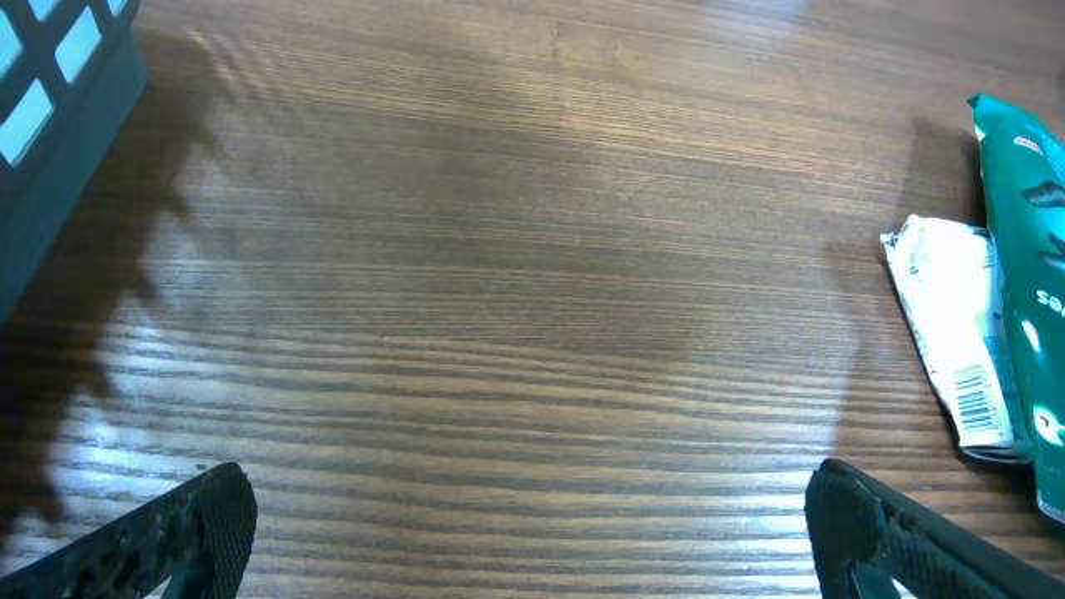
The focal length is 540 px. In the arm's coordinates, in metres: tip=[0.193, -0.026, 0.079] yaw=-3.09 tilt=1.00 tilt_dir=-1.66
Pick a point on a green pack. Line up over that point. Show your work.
Green pack: pixel (1022, 155)
Going straight down, the gripper lands at: (467, 546)
Gap right in the image: about 0.285 m
Gap up in the image: about 0.201 m
Image right, in the arm's axes = (cos(yaw), sin(yaw)) = (cos(-3.09), sin(-3.09)) = (-0.999, -0.052)
Image up, in the arm's axes = (-sin(yaw), cos(yaw)) = (0.052, -0.999)
Move = gap right * image right + gap up * image up = 0.285 * (-0.999, -0.052) + 0.201 * (0.052, -0.999) = (-0.274, -0.216) m
Target = tip + move = (0.193, -0.026) + (-0.274, -0.216) = (-0.081, -0.242) m
Distance to move = sqrt((-0.274)^2 + (-0.216)^2) = 0.349 m
Lined up before the move (within 0.02 m)? 0.349 >= 0.02, so no
